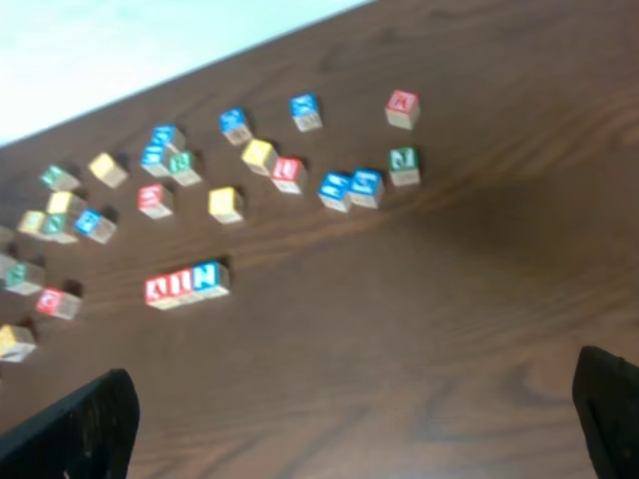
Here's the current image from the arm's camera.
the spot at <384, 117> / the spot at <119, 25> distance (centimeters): 37.8
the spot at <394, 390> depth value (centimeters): 41.2
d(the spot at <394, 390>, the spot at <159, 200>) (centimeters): 36.1
